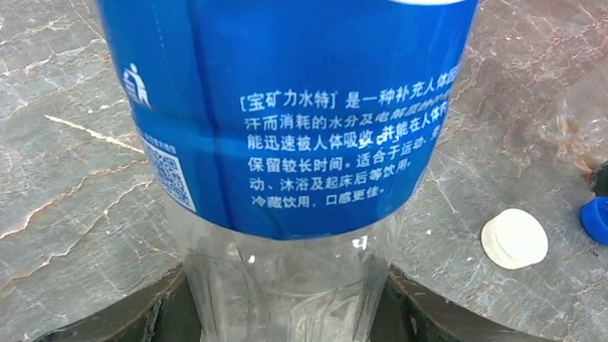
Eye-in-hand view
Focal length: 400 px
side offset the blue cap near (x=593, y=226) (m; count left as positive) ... -0.182
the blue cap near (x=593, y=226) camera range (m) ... 0.232
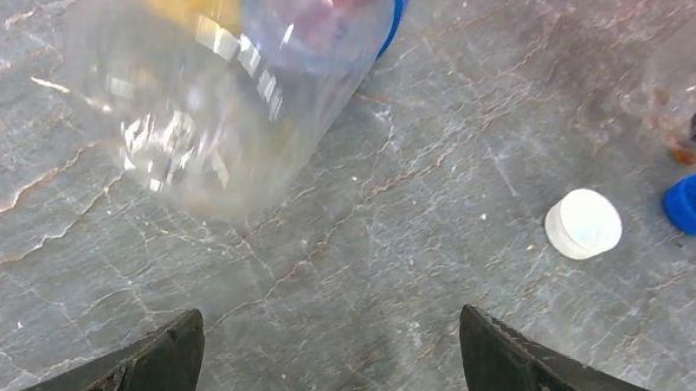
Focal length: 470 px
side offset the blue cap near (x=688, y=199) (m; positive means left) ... -0.182
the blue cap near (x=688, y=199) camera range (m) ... 0.236
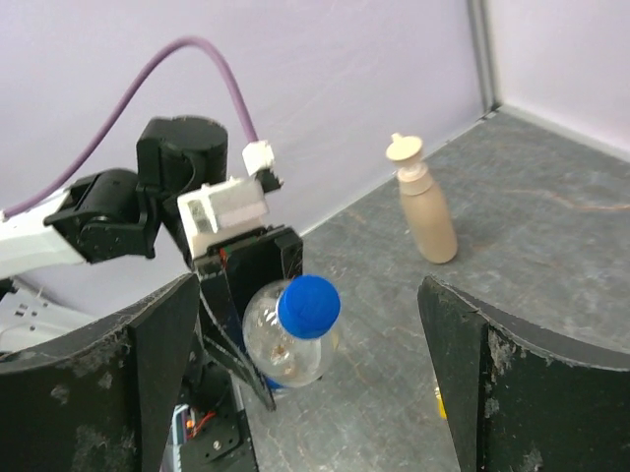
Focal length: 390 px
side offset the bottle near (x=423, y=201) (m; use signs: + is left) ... -0.159
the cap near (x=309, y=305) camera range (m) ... 0.190
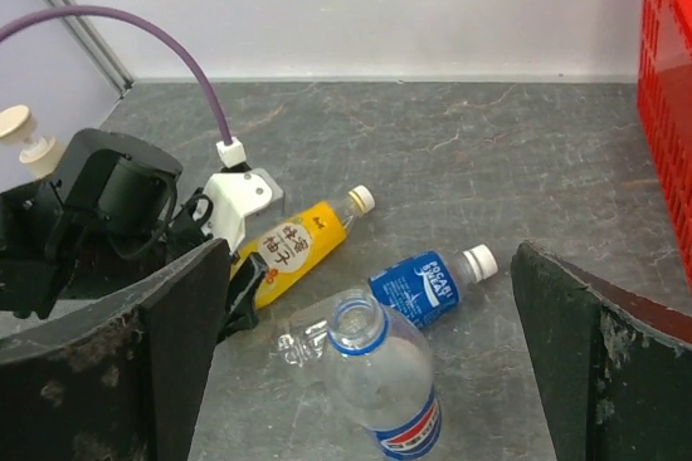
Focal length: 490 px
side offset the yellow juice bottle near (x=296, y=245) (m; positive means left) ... +0.076
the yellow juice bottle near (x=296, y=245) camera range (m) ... 0.497
